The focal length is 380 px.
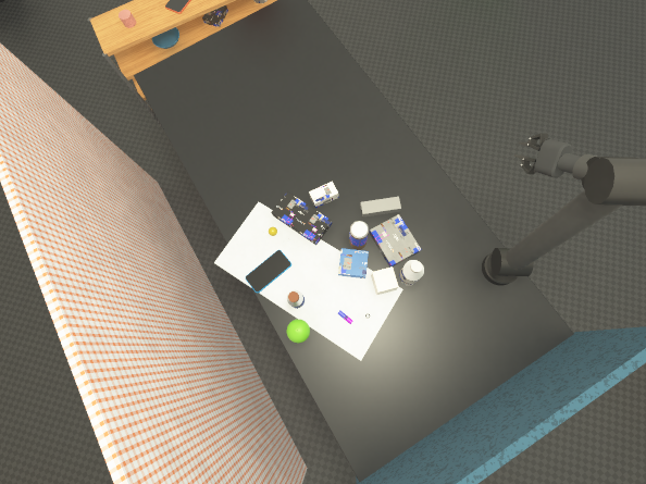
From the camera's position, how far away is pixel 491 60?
214.0cm

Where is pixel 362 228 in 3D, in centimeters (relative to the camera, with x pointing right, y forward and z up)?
(11.2, 106.1, 3.7)

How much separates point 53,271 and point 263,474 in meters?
0.837

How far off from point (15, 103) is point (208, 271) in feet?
3.512

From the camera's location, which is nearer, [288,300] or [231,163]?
[288,300]

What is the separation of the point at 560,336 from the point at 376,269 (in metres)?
0.553

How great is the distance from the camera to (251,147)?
1.306m

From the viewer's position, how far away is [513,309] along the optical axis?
3.630 ft

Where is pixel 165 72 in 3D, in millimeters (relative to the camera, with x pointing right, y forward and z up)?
(-594, 1416, 641)

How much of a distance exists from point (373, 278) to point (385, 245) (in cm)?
11.3

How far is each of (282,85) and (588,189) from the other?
105.9 centimetres

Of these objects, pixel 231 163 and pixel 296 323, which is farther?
pixel 231 163

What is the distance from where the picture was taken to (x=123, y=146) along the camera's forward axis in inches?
83.78

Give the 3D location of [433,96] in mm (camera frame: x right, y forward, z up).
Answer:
(618, 2098, 817)

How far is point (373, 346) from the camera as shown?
1.102 meters

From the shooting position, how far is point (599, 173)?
0.622m

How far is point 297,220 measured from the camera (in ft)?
3.882

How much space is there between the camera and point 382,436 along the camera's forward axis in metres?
1.036

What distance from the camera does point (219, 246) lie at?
1931 millimetres

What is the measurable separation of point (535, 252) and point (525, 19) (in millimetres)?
2005
